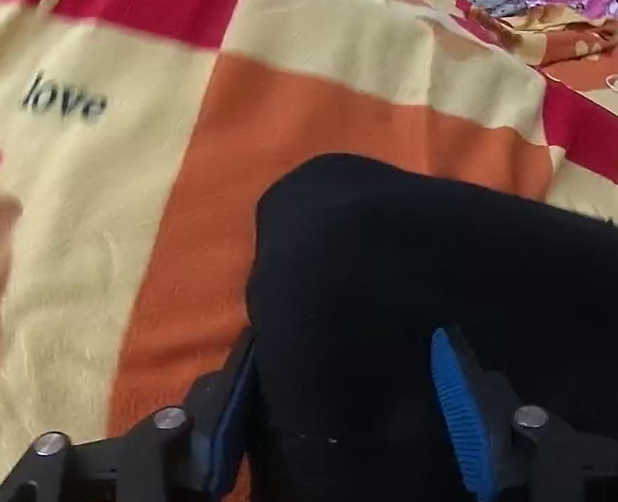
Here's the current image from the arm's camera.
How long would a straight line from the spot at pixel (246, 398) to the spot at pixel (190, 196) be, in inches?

4 inches

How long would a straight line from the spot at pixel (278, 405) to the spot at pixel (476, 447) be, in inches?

2 inches

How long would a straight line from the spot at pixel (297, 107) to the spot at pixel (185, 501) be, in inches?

8 inches

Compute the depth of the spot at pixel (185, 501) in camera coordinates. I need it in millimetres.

69 millimetres

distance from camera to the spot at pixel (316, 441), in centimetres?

10 centimetres

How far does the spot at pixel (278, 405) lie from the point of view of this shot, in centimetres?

10 centimetres

